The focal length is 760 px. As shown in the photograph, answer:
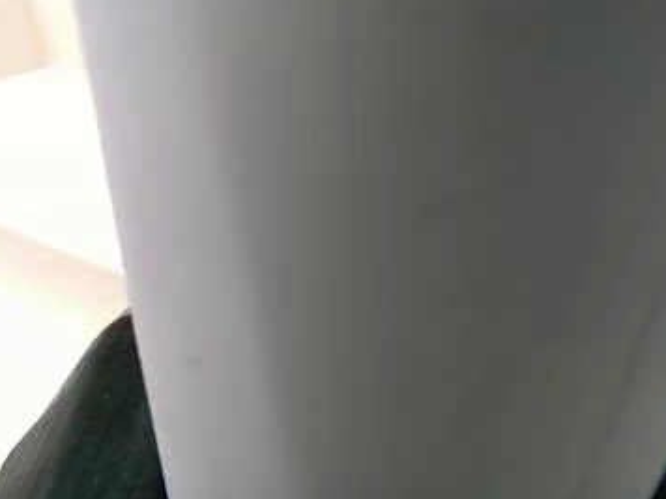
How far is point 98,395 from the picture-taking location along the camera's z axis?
0.065 m

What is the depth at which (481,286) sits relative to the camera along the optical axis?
0.052 meters

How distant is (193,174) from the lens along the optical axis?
0.170ft

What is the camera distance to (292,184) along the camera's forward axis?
0.049 metres

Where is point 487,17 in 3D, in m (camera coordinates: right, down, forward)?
(0.009, -0.013, 0.042)

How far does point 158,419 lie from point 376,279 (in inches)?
0.85

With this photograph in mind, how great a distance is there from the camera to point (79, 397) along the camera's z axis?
6.5 cm

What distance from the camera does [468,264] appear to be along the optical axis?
5.1 cm

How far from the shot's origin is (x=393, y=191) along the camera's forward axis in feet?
0.159

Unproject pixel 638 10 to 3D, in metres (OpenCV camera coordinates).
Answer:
(0.017, -0.013, 0.043)

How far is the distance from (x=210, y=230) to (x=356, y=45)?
0.018 meters

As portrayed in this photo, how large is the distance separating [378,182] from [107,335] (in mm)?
37

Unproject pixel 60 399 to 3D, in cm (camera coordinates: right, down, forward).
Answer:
(-2.4, 1.3, 6.7)

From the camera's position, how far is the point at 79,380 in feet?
0.221

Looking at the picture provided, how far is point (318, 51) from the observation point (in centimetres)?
4.4
